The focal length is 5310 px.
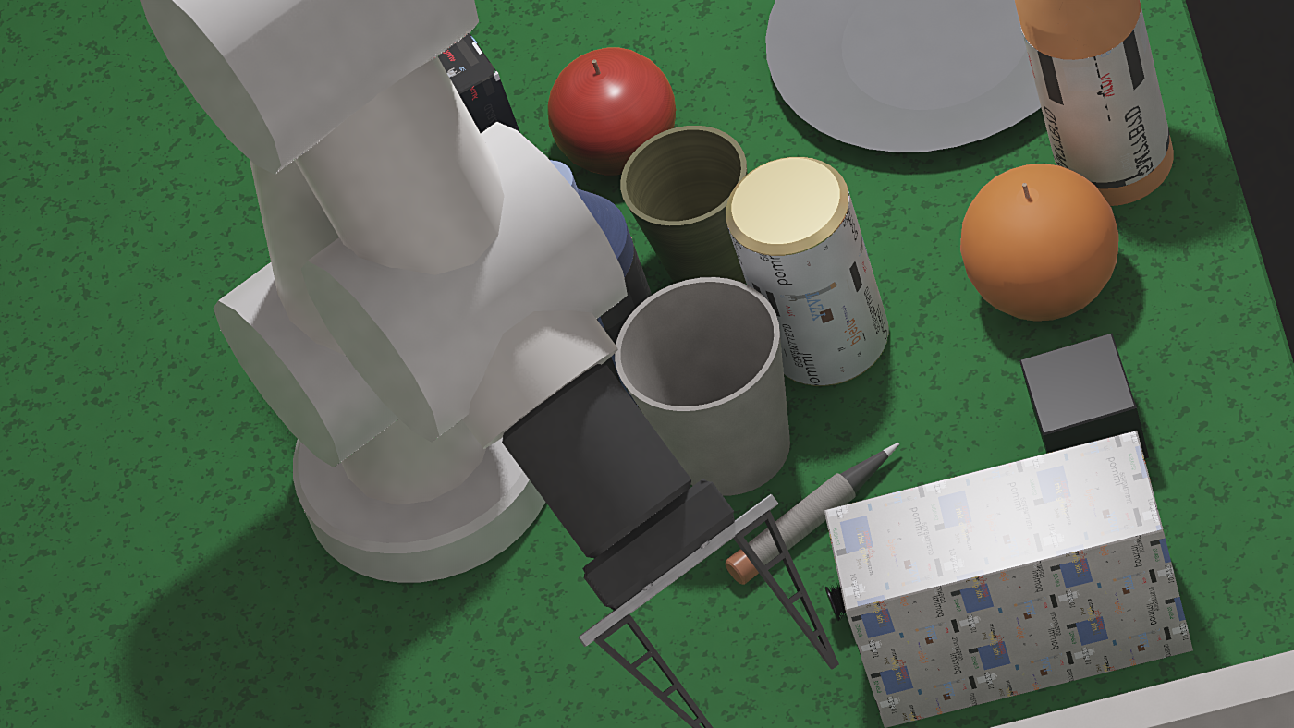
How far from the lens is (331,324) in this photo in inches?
101.23

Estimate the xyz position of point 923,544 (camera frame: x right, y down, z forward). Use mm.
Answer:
(138, 90, 2645)

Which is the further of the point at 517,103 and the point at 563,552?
the point at 517,103

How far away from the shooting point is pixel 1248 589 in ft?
8.909

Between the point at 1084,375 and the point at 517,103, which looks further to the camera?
the point at 517,103

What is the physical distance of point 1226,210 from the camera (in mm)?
2870

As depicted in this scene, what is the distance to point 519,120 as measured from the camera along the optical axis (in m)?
3.024

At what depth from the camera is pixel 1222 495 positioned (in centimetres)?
275.5

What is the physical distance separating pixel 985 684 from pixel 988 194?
0.282m

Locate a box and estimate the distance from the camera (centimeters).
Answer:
[1008,579], 263.1 centimeters

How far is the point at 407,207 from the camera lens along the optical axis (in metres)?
2.473

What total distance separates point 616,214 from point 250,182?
1.033 ft

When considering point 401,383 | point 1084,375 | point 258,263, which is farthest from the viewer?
point 258,263

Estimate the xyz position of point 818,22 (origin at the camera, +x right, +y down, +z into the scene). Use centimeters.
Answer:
(9.7, -19.3, 300.6)

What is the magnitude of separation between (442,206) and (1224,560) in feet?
1.633

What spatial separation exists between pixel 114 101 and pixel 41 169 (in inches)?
2.40

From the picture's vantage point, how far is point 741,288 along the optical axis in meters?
2.790

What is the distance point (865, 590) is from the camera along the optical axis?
8.647 ft
